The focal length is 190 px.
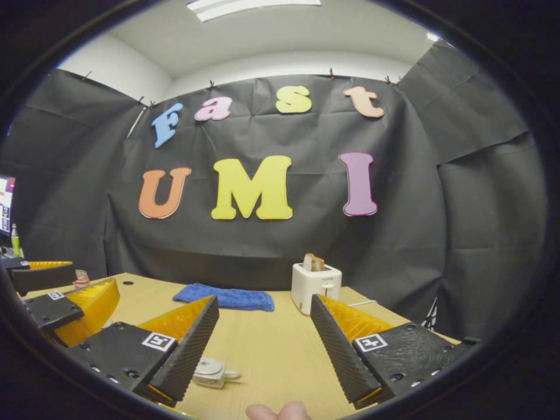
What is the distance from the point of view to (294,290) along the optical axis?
0.62 meters

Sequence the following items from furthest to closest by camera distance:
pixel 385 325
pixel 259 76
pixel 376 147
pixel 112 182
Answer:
pixel 259 76 > pixel 112 182 > pixel 376 147 > pixel 385 325

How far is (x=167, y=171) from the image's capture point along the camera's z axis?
845 millimetres

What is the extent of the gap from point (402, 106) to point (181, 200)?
1.34 m

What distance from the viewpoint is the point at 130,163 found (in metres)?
0.86

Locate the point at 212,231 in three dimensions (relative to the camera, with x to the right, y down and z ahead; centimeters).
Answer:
(-29.2, 10.7, 76.4)

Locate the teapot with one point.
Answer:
(210, 372)

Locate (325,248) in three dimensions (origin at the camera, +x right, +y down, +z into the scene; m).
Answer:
(0.185, 0.175, 0.725)

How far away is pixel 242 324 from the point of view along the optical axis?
42.9 centimetres

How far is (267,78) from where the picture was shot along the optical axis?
36.46 inches

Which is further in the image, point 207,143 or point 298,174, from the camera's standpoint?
point 207,143

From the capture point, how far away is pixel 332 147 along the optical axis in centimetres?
77.2

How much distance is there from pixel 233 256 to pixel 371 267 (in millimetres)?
595

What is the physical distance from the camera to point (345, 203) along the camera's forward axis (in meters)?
0.72

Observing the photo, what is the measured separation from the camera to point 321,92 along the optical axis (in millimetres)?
852

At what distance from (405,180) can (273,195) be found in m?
0.60

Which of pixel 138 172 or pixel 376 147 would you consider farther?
pixel 138 172

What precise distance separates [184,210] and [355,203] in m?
0.75
